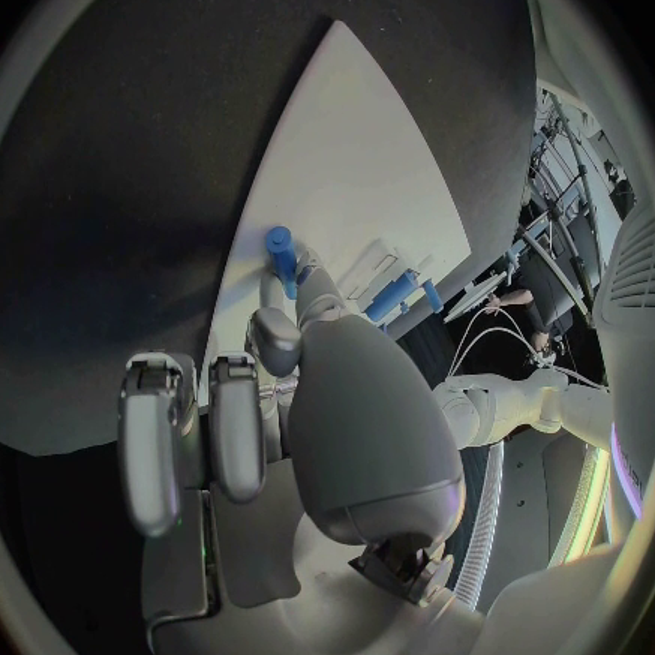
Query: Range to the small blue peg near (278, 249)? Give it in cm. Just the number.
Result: 10.1
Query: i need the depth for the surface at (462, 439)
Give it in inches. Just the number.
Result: 11.2
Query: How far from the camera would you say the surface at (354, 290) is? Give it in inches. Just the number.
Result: 7.5
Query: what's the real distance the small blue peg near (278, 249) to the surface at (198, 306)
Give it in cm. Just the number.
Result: 6.6
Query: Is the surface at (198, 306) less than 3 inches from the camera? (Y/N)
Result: N.
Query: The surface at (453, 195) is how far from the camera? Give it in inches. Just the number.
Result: 6.2
